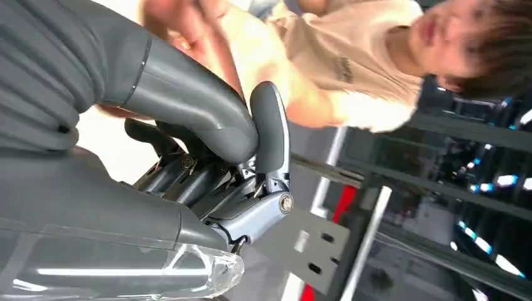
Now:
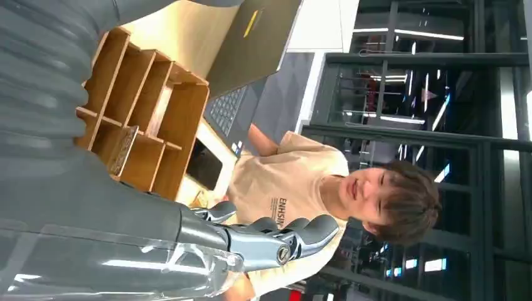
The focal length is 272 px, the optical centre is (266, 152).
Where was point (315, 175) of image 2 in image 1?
[378, 27]
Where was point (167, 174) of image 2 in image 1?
out of view
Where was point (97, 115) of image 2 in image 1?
out of view
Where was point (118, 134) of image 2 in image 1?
out of view
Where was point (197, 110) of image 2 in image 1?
out of view
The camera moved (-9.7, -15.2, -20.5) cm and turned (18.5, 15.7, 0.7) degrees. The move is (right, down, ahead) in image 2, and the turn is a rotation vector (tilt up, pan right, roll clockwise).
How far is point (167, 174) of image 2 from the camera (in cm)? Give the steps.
Same point in image 1: out of view, so can't triangulate
Depth by eye ≈ 35.7 cm
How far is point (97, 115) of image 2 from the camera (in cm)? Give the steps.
Same point in image 1: out of view, so can't triangulate
Depth by eye ≈ 28.5 cm
